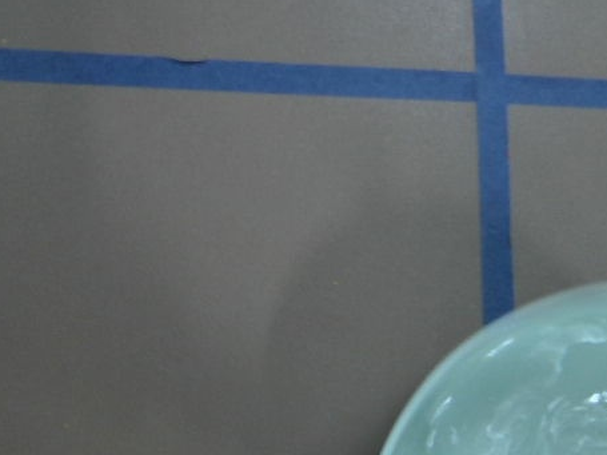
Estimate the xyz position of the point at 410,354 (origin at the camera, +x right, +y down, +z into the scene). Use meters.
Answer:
(0.032, 0.038, 0.185)

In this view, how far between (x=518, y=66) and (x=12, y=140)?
15.5 centimetres

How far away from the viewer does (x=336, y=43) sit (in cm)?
19.1

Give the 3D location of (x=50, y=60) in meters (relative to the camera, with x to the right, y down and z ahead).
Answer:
(-0.075, -0.050, 0.186)

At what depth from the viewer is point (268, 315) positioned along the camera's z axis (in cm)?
18.3

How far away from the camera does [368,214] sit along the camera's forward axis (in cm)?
18.8

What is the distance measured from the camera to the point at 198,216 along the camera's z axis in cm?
18.3

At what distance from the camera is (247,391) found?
0.180 meters

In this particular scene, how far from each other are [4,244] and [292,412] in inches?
3.76

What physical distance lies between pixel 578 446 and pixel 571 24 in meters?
0.133

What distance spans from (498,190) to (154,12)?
0.390 ft

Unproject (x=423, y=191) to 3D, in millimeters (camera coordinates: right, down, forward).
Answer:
(37, -11, 189)

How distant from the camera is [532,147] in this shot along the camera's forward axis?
19.2 cm

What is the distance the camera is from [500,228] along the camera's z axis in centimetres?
19.1

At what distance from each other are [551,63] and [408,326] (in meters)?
0.096

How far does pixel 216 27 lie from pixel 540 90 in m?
0.103

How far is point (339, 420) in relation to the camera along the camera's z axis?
0.181 meters

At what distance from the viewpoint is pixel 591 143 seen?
0.192 metres
